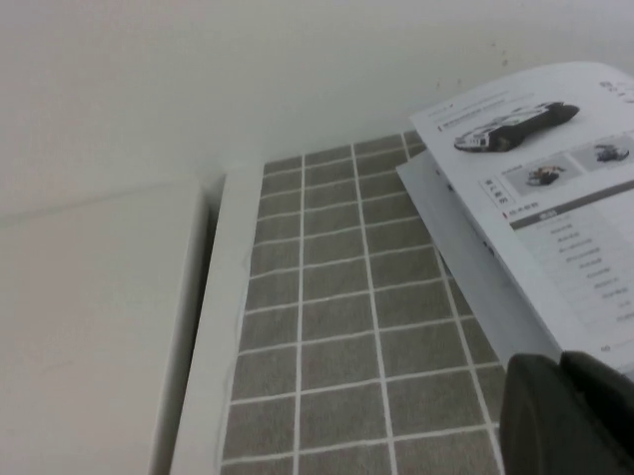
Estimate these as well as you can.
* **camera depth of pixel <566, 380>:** 97 mm
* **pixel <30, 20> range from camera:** 536 mm
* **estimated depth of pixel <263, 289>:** 461 mm
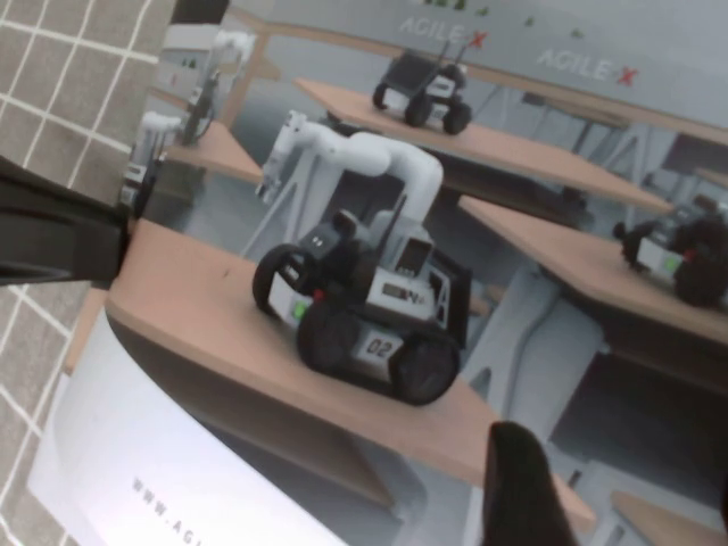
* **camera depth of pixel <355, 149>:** 177 mm
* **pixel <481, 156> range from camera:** 163 mm
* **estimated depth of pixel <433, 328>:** 158 mm
